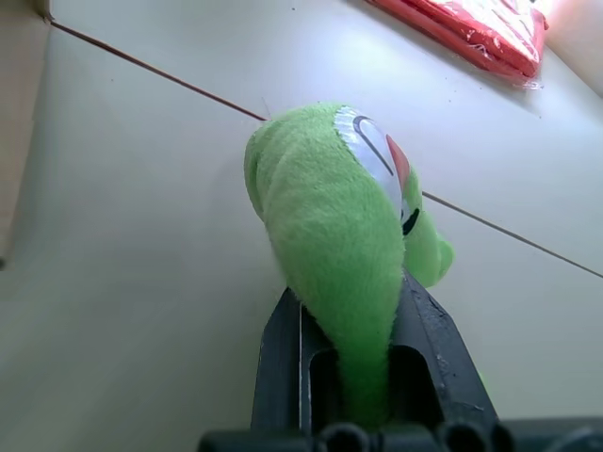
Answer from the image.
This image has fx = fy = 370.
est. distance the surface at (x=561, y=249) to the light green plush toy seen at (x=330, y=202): 22.7 cm
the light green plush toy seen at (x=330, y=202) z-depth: 6.5 cm
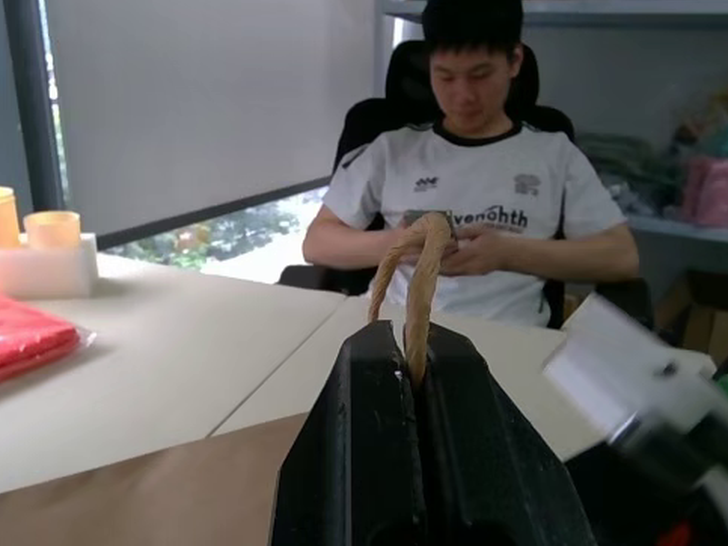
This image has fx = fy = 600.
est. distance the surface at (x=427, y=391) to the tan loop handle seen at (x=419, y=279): 1.6 cm
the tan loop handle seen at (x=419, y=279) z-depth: 8.2 cm
